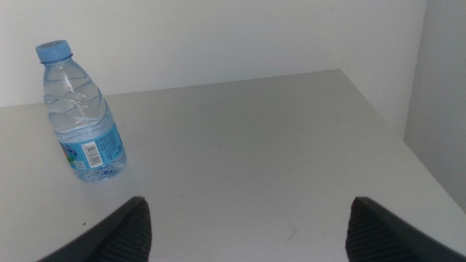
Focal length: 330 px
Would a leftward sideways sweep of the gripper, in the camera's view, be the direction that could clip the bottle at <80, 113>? yes
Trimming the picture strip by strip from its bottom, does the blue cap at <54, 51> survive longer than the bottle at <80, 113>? yes
